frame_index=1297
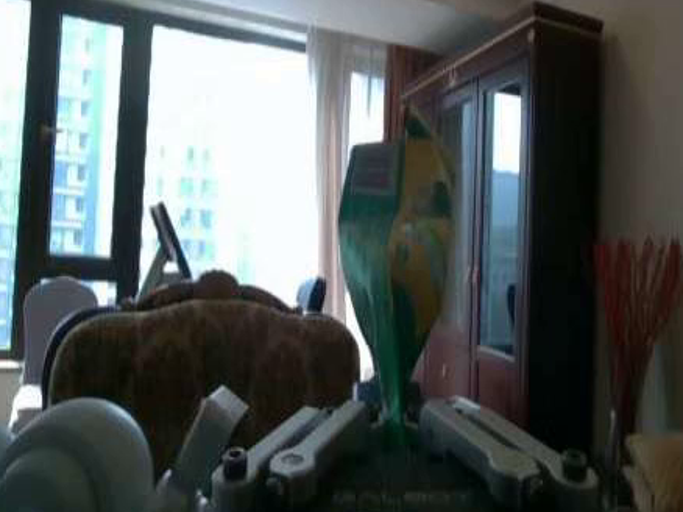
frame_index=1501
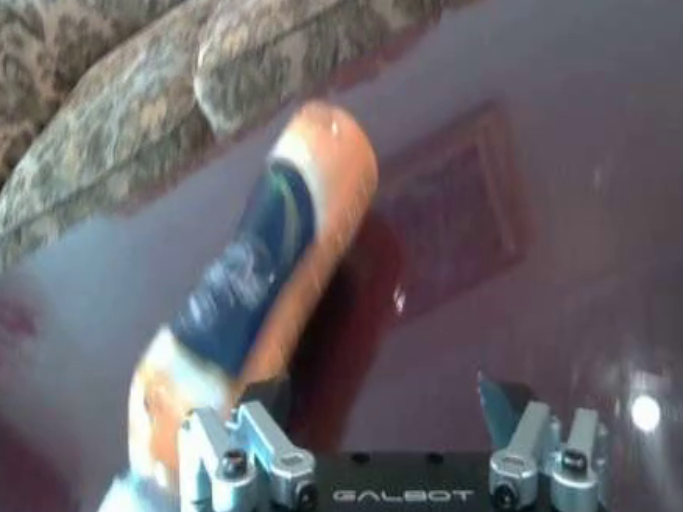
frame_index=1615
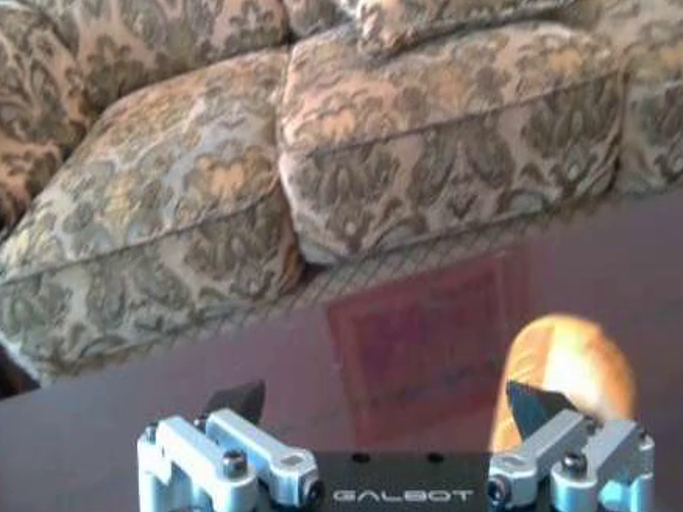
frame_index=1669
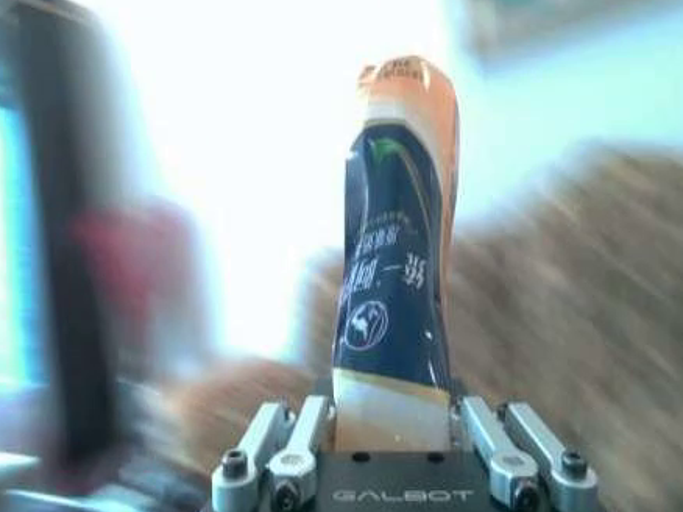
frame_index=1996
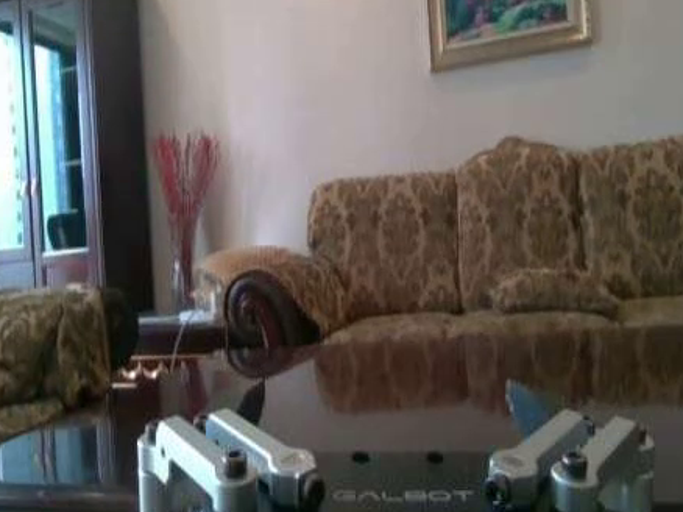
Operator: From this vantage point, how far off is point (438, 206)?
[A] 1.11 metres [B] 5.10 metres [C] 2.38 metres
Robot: C
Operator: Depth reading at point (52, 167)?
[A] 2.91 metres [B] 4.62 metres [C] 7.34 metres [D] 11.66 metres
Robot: A
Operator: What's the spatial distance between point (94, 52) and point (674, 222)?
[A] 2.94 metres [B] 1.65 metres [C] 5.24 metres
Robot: A
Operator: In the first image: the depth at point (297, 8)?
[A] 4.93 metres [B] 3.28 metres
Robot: B
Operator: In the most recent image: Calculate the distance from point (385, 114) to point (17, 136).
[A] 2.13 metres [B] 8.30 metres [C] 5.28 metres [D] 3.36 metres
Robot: A
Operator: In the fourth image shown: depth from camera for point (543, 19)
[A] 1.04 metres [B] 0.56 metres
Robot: A
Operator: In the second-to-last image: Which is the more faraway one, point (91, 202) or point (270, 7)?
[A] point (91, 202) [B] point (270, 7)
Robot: A
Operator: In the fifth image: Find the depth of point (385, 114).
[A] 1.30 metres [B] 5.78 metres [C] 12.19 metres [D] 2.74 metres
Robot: D
